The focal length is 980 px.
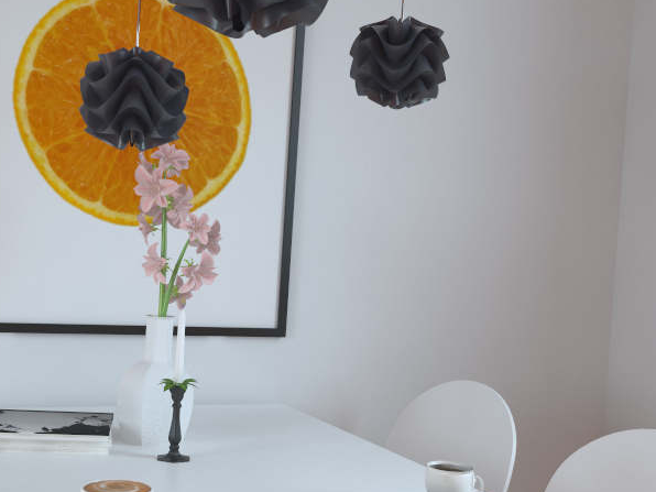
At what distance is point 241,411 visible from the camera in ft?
7.33

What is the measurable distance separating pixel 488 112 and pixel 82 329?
1.22 meters

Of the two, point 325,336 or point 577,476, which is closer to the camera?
point 577,476

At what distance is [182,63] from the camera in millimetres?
2252

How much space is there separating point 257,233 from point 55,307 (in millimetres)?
507

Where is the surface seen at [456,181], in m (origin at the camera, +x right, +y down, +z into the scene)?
(0.34, -0.17, 2.61)

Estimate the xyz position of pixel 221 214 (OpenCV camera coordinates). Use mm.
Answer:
(-252, -75, 2307)

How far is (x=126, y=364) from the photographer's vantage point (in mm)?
2225

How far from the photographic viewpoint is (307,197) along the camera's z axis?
2419mm

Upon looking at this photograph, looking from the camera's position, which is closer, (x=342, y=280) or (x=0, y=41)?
(x=0, y=41)

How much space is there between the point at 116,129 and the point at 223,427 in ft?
2.58

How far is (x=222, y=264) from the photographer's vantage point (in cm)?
231

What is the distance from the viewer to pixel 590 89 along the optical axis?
2803 mm

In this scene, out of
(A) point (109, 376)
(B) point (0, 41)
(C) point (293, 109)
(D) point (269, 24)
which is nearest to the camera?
(D) point (269, 24)

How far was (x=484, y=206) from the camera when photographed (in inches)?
105

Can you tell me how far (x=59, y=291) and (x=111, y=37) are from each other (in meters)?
0.58

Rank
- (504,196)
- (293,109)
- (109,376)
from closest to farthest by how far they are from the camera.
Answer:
(109,376), (293,109), (504,196)

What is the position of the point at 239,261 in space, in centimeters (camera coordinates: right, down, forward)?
(-21, 4, 233)

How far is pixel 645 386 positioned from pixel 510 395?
379 millimetres

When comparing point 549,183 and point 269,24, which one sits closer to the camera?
point 269,24

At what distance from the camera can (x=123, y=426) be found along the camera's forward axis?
1.83 meters

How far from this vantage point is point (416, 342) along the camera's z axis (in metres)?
2.57

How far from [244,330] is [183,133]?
0.49 metres
